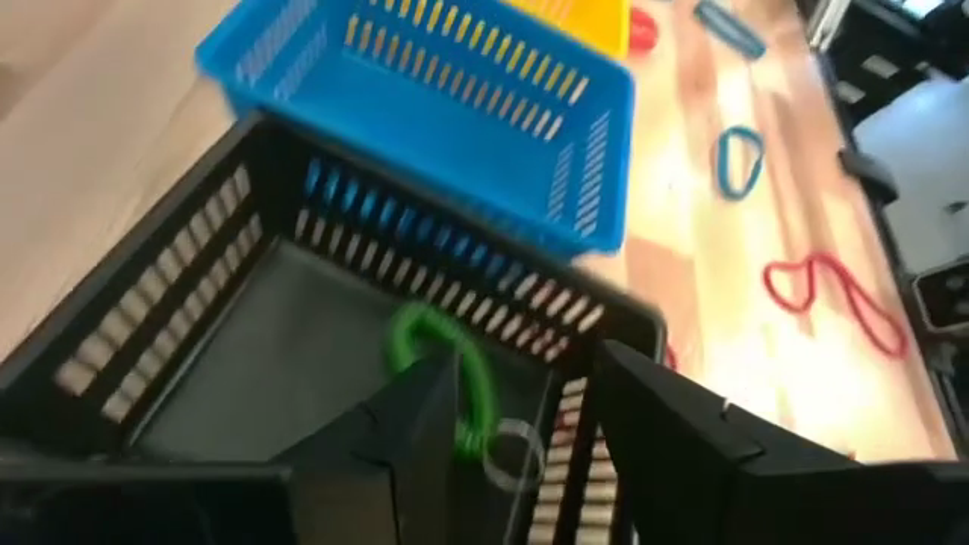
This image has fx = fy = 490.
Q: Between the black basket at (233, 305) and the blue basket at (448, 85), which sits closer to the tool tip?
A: the black basket
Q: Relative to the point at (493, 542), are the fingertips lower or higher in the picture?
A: higher
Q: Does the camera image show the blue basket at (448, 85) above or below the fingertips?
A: above
